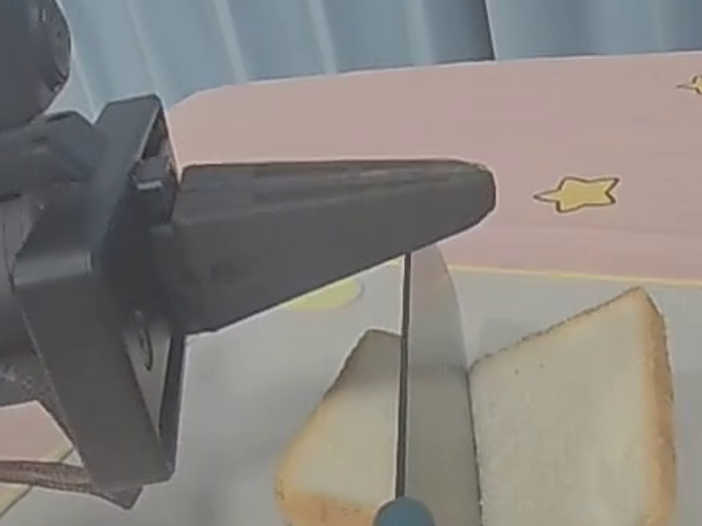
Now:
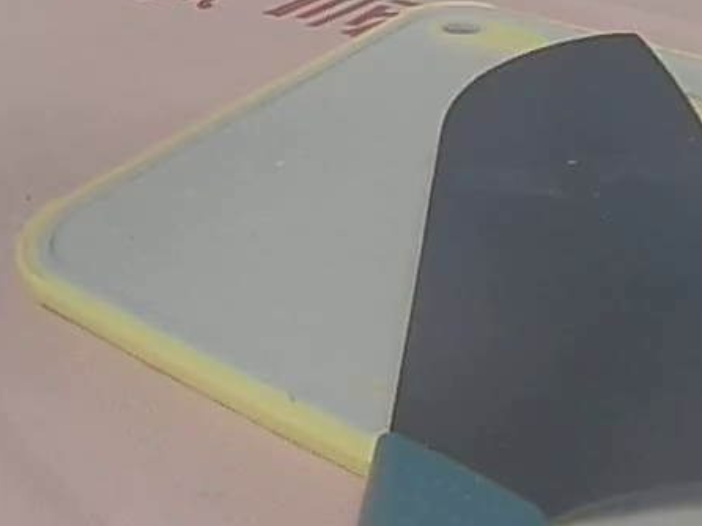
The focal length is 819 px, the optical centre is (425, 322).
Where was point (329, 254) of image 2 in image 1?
out of view
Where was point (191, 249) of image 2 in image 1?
out of view
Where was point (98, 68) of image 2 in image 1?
hidden
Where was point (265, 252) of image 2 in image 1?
out of view
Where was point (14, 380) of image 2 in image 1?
out of view
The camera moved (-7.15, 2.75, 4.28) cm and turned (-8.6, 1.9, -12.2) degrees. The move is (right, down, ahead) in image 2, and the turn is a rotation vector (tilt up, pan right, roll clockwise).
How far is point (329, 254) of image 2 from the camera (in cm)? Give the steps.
Same point in image 1: out of view, so can't triangulate
Estimated depth ~ 17.4 cm
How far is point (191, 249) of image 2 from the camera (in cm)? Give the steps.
Same point in image 1: out of view, so can't triangulate
Estimated depth ~ 17.7 cm
